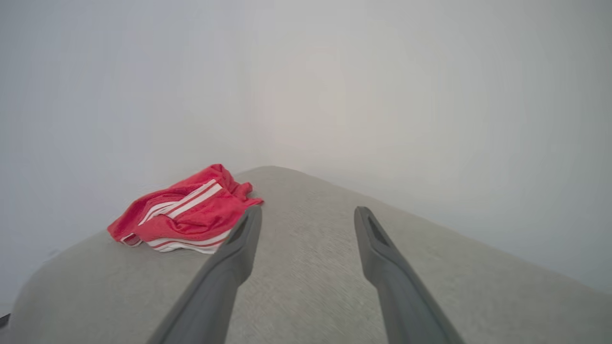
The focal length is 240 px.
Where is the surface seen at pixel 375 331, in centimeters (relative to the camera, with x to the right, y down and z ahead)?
(6.3, 14.3, 21.2)

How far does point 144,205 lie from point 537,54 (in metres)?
0.588

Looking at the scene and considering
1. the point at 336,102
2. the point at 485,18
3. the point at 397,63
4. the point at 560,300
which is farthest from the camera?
the point at 336,102

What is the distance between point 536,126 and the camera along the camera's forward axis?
0.333m

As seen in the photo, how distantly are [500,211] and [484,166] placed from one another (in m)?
0.086

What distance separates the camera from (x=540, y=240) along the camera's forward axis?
375mm

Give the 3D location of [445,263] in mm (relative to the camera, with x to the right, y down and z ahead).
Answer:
(172, 110, 289)

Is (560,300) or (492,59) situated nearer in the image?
(560,300)

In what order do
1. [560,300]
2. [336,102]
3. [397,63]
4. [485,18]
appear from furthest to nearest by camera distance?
[336,102], [397,63], [485,18], [560,300]

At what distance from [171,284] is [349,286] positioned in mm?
202

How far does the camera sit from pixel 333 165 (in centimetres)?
64.3

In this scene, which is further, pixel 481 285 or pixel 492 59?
pixel 492 59

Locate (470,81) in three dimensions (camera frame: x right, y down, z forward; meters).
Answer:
(0.258, -0.143, 0.365)

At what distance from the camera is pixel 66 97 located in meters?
0.626

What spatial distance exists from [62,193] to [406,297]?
3.207 feet

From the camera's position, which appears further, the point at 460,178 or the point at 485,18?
the point at 460,178

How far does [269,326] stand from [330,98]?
484 mm

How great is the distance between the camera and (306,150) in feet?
2.292

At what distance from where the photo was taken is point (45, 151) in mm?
633

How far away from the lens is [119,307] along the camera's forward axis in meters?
0.252

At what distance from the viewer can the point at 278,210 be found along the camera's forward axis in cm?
39.2

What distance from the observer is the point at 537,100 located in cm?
32.0

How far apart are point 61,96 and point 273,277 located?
78.8 cm
